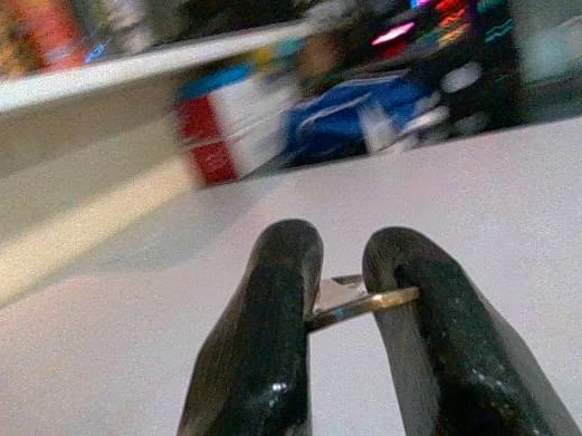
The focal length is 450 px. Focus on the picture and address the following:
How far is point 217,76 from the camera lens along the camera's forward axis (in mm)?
1010

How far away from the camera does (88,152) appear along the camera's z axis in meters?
0.889

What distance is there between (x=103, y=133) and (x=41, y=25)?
0.803 feet

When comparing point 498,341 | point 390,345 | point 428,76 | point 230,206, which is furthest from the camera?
point 428,76

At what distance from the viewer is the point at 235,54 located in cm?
105.5

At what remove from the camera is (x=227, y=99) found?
1003 mm

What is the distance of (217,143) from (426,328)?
0.988m

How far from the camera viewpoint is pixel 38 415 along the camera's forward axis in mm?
400

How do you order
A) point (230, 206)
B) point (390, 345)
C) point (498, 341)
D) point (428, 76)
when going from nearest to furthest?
point (498, 341) → point (390, 345) → point (230, 206) → point (428, 76)

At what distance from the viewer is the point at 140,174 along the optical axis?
0.971 meters

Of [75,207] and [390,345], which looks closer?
[390,345]

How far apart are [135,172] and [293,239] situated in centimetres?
93.9

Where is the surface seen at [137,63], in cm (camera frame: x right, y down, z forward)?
(-26.5, -26.9, 78.9)

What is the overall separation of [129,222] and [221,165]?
237 millimetres

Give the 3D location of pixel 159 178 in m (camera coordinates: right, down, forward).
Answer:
(-0.290, -0.086, 1.008)

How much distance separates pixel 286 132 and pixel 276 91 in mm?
221

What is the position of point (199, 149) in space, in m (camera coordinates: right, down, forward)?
(-0.210, -0.157, 1.050)

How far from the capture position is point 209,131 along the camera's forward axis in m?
1.015

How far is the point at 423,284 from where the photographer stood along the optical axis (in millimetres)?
72

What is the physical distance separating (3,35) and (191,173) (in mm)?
474

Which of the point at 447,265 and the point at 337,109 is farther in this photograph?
the point at 337,109

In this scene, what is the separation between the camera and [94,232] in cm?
88.2
